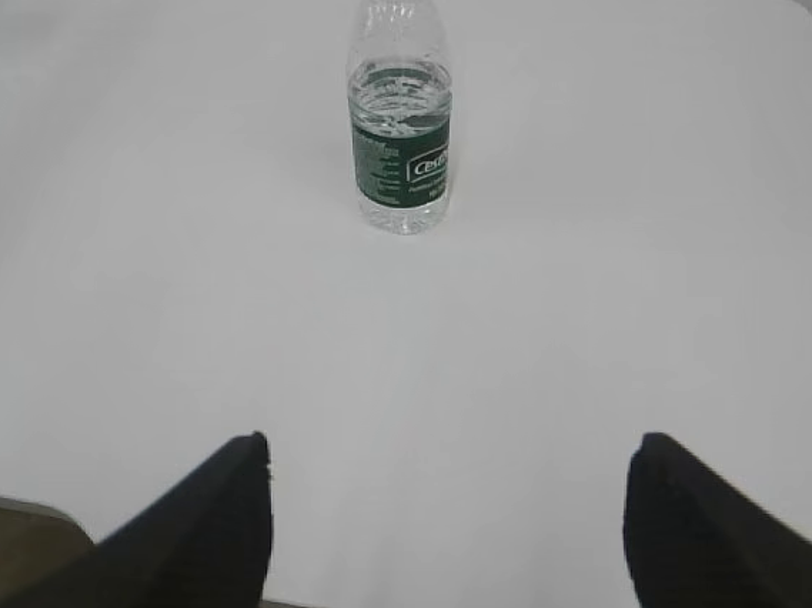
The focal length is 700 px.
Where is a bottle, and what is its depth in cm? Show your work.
Location: (400, 82)
Edge pixels: (352, 116), (450, 111)
Apparent size = √((450 - 352)² + (116 - 111)²) = 98 px
True size ≈ 5.6 cm
Depth = focal length × true size / apparent size = 700 × 5.6 / 98 = 40.0 cm
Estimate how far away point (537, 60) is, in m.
0.584
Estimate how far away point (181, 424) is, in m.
0.368
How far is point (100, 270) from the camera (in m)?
0.429
